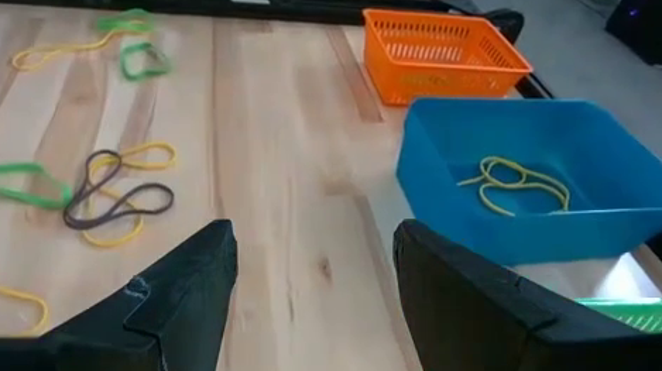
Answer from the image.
in gripper frame, up/down to the green basket at (x=652, y=315) in meters?
Down 0.119 m.
Is the blue basket at (x=561, y=137) at a distance of less than 0.5 m from the tips of the gripper fingers? Answer yes or no.
Yes.
If the hand keeps moving straight where it points, how far until the fingertips are level with the green basket at (x=652, y=315) in meters?
0.119 m.
gripper has to go left to reach the green basket at (x=652, y=315)? Answer yes or no.
No.
